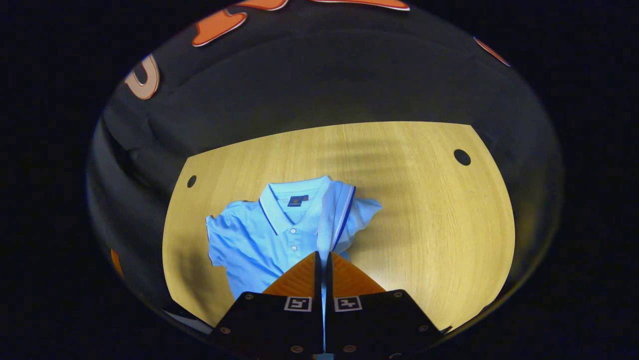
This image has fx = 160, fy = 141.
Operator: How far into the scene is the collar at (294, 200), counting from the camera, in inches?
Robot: roughly 12.4in
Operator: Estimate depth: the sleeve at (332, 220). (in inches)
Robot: roughly 6.0in
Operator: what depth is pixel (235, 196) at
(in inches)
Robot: roughly 14.3in
